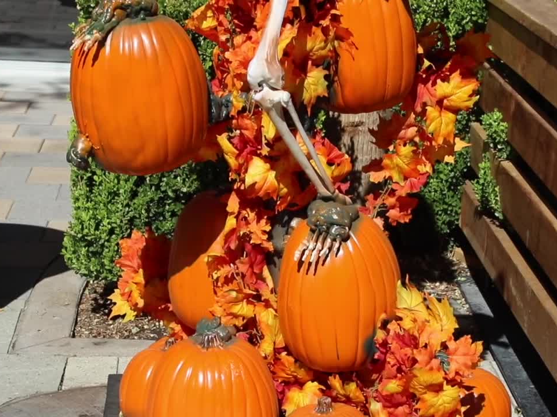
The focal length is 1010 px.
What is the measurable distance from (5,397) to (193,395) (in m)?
1.70

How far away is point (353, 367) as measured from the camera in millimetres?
3129

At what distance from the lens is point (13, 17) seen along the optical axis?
1260cm

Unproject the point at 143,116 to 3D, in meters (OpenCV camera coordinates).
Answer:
(-0.41, -0.28, 3.03)

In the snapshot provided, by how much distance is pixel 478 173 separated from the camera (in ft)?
18.9

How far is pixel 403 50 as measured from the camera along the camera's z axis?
3.07 m

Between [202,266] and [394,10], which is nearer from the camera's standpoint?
[394,10]

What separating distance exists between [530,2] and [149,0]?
2698 millimetres

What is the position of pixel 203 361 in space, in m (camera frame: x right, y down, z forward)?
(-0.23, 0.48, 3.12)

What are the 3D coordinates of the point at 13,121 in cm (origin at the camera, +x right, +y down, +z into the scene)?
(-234, -76, 886)

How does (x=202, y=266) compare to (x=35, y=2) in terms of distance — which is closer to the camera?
(x=202, y=266)

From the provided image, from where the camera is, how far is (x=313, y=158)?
305 centimetres

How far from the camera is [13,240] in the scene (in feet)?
20.6

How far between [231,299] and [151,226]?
2143mm

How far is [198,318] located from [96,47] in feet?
3.69

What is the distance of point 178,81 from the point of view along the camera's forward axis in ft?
10.2

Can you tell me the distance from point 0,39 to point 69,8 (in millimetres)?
1532

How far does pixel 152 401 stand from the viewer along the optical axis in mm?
3237

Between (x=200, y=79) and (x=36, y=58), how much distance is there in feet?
26.6

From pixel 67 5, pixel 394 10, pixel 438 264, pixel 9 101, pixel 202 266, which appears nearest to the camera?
pixel 394 10

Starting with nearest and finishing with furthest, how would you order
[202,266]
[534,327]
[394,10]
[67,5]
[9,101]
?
1. [394,10]
2. [202,266]
3. [534,327]
4. [9,101]
5. [67,5]

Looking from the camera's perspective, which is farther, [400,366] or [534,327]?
[534,327]

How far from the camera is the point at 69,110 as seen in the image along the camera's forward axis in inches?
364
